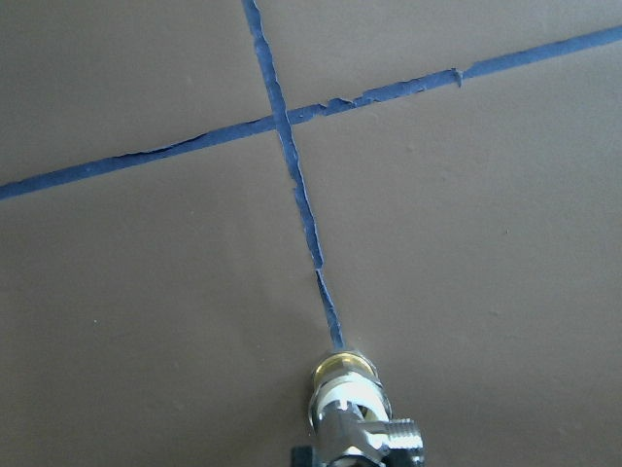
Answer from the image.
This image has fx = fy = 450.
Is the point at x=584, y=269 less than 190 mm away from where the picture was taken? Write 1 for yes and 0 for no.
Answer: 0
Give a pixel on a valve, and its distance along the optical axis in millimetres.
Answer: x=362, y=434, 171 mm
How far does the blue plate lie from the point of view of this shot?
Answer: blue plate not found
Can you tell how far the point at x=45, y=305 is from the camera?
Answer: 305 mm
